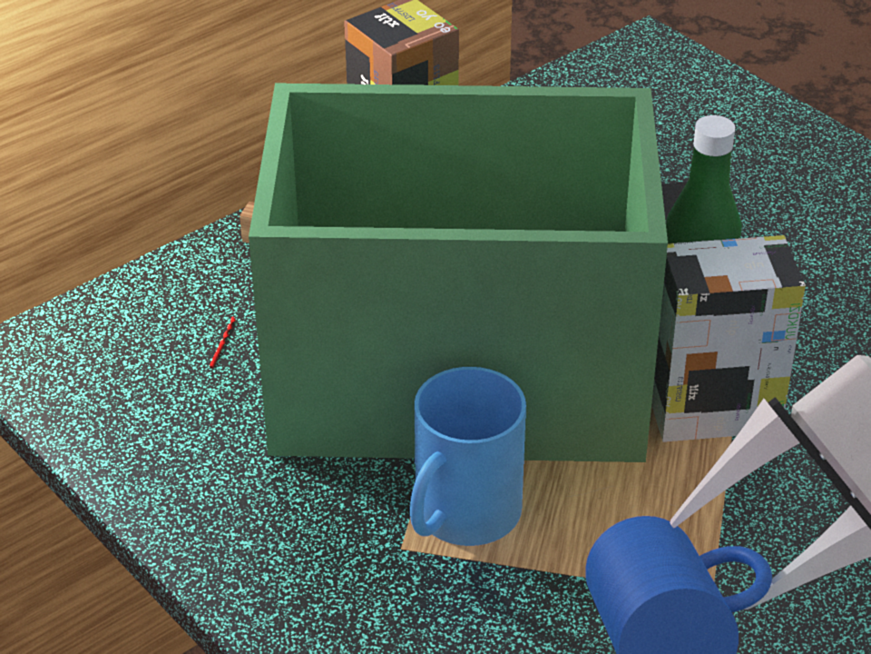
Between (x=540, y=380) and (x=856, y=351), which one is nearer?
(x=540, y=380)

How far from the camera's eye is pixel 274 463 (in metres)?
1.452

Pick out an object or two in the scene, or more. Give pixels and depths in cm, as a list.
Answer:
- box (724, 334): 140.0 cm

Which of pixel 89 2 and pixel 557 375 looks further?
pixel 89 2

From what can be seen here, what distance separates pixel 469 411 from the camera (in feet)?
4.600

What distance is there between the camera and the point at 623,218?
5.017 feet

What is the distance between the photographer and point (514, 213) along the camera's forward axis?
60.18 inches

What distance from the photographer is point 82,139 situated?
184.3cm

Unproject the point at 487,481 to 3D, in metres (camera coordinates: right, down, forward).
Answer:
(0.038, 0.113, 1.343)

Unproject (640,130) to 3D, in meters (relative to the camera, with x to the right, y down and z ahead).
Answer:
(0.158, -0.152, 1.415)

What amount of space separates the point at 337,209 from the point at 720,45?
6.978 ft

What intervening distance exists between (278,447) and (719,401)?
0.351m

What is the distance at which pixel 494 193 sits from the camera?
1516 millimetres

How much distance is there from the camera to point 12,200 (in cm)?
182.4

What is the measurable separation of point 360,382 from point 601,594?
1.092ft

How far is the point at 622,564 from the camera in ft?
3.721

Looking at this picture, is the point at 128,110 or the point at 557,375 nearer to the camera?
the point at 557,375

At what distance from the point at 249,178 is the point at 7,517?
465 mm
